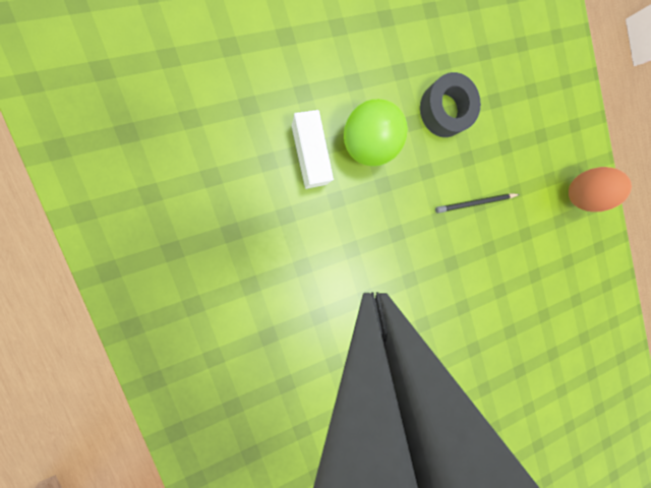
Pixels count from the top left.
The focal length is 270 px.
How far does the pencil located at (474, 202) sit from the block located at (311, 148) in metres? Answer in a sentence.
=> The vector from the block located at (311, 148) to the pencil located at (474, 202) has a length of 0.191 m.
What is the depth value of point (482, 189) in metres? Answer in a sentence.
=> The distance from the camera to point (482, 189) is 0.310 m.
From the camera, how far is the block located at (311, 148) in metres? Answer in a sentence.
=> In this image, the depth of the block located at (311, 148) is roughly 0.236 m.
